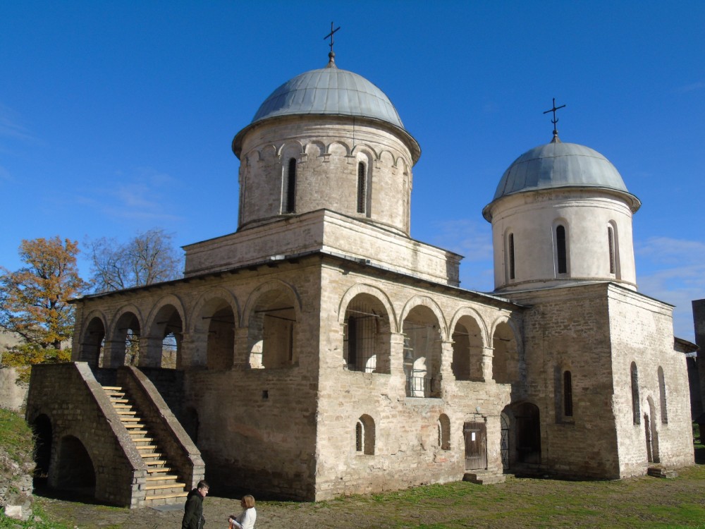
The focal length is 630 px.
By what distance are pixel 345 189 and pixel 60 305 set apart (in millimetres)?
13115

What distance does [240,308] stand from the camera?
14.3 meters

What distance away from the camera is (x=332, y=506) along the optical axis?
11.5m

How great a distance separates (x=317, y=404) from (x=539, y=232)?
33.8 feet

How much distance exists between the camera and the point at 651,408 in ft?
61.3

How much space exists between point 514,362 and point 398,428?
18.5 feet

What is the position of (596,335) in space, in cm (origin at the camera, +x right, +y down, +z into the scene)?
(660, 191, 1705)

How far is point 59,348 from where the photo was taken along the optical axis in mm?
23797

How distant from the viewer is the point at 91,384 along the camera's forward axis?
524 inches

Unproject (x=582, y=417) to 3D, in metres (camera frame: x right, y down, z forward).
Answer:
(6.16, 4.11, 16.89)

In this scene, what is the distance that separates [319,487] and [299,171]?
28.4 feet

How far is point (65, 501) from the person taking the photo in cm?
1192

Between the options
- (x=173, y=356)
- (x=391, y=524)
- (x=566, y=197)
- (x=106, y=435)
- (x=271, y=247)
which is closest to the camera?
(x=391, y=524)

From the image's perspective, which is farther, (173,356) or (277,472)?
(173,356)

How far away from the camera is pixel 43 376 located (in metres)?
14.6

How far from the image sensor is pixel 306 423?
40.3 feet

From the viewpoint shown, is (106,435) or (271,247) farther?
(271,247)

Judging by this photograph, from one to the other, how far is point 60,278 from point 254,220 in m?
10.5

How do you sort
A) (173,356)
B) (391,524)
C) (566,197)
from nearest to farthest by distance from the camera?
(391,524), (566,197), (173,356)

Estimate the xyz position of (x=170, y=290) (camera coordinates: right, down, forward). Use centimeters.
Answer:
(-460, 67, 1600)

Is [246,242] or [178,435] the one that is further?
[246,242]

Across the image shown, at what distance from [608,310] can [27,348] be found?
19242mm

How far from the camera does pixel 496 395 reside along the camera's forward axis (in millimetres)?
16844
